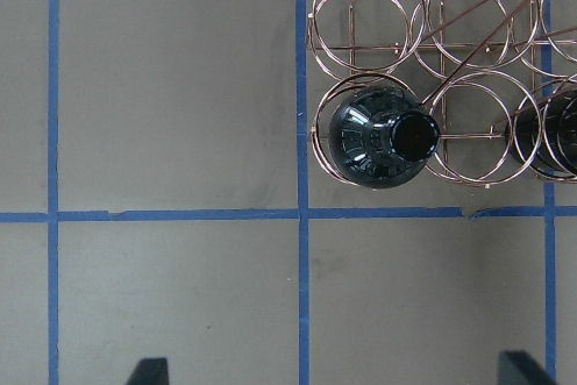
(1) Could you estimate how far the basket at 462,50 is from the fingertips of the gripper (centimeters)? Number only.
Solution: 42.8
